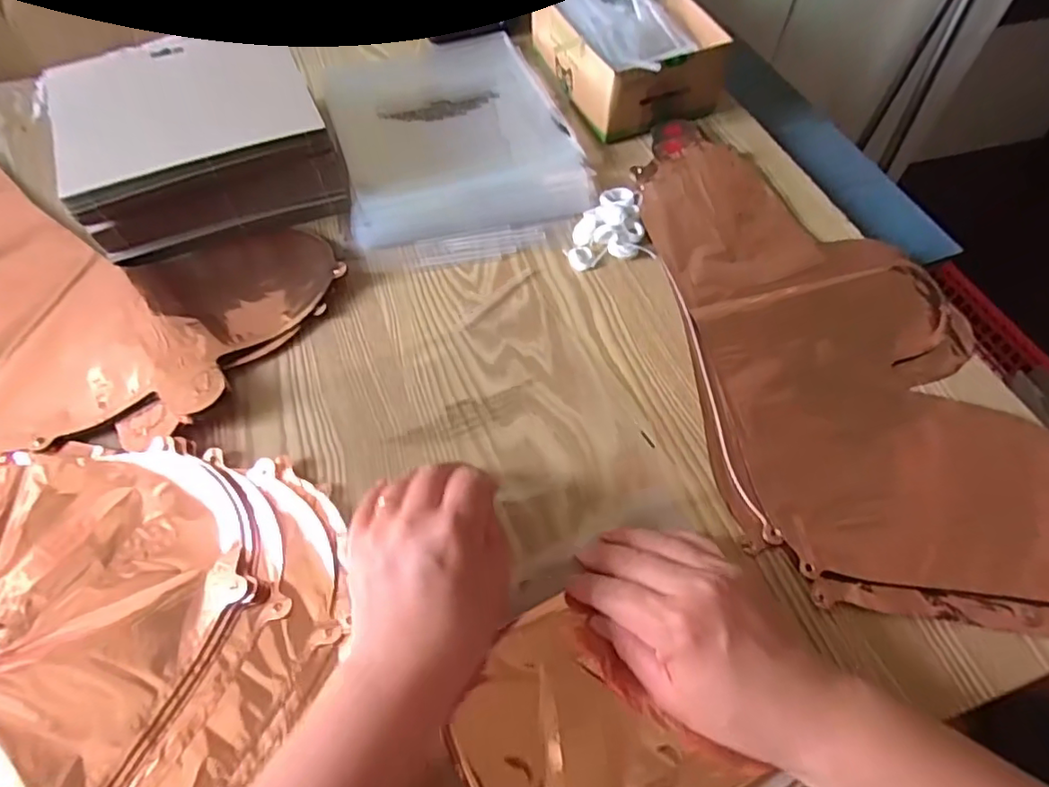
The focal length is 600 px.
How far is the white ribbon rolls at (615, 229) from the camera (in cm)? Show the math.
Endpoints: (565, 253), (645, 236)
Real span ≈ 6.8 cm
Span in pixels = √((645 - 565)² + (253 - 236)²) = 82 px
Depth = focal length · real span / span in pixels = 600 · 6.8 / 82 = 49.8 cm
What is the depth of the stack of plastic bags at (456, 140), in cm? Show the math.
Endpoints: (350, 211), (586, 161)
Real span ≈ 23.0 cm
Span in pixels = √((586 - 350)² + (211 - 161)²) = 241 px
Depth = focal length · real span / span in pixels = 600 · 23.0 / 241 = 57.3 cm
